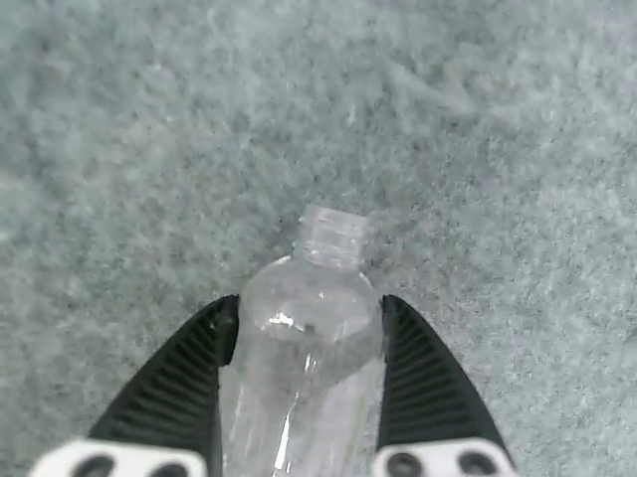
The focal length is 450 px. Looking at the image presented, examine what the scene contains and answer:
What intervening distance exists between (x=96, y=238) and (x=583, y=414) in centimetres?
20.5

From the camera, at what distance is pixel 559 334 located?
0.183 metres

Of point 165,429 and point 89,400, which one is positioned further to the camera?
point 89,400

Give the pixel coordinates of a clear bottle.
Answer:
[310, 342]

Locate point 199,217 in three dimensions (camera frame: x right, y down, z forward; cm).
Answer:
(-3.8, -0.7, 13.2)

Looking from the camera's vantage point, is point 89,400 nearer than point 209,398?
No

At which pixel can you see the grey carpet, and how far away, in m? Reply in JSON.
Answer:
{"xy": [119, 120], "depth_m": 0.121}

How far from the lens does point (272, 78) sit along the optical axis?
0.130 m

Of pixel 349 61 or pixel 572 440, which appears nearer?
pixel 349 61

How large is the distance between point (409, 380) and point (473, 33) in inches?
4.43

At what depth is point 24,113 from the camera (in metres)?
0.115

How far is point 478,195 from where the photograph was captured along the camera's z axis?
15.8cm

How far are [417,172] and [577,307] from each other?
0.093 metres

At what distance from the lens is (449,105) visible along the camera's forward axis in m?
0.148

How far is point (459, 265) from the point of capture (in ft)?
0.531

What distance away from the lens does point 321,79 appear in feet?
0.441

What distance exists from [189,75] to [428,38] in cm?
7.4

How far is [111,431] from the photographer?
0.259 feet

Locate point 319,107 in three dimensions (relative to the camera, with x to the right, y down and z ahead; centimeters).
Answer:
(-0.2, -4.0, 13.6)
